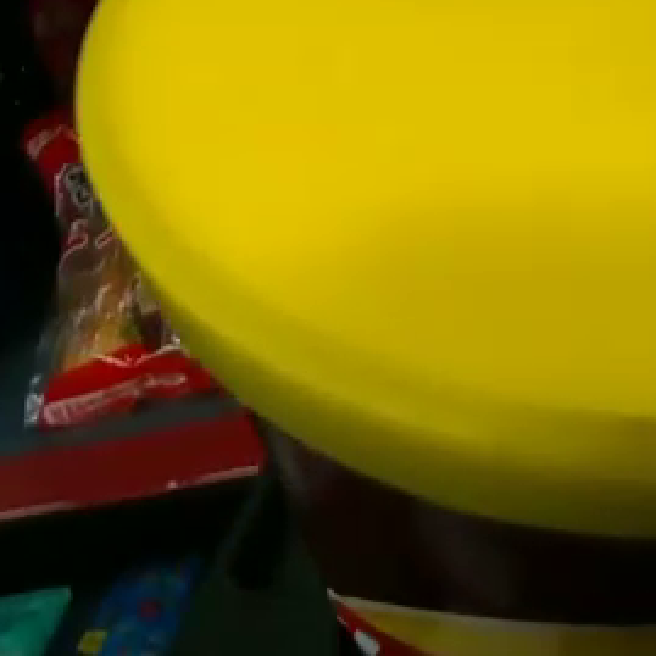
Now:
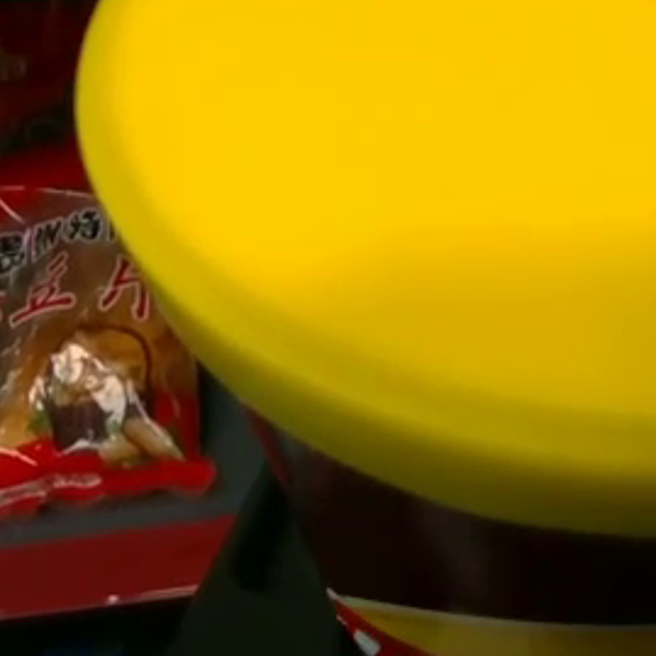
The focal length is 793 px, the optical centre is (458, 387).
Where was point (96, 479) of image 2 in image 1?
[182, 377]
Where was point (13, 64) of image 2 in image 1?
[74, 12]
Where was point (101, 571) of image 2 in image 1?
[196, 454]
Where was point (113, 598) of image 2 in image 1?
[205, 477]
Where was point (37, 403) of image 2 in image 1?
[126, 313]
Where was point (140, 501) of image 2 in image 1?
[222, 393]
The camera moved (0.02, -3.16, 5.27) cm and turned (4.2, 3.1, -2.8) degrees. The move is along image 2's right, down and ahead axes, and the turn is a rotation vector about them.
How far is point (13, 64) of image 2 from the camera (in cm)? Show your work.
In image 1: (74, 12)
Lens distortion: too large to triangulate
Estimated depth ~ 57.5 cm
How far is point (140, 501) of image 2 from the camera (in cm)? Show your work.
In image 1: (222, 393)
Lens distortion: small
Corrected for the turn = (222, 393) rotated by (-4.2, -3.1, 2.8) degrees = (172, 439)
Parallax in y = 439 - 501 = -62 px
Pixels from centre = 439 - 387 = 52 px
Depth = (focal length * move down - pixels from centre * move ahead) / parallax = (793 * (-3.16) - 52 * 5.27) / (-62) = (-2505.88 - 274.04) / (-62) = -2779.92 / (-62) = 44.8 cm
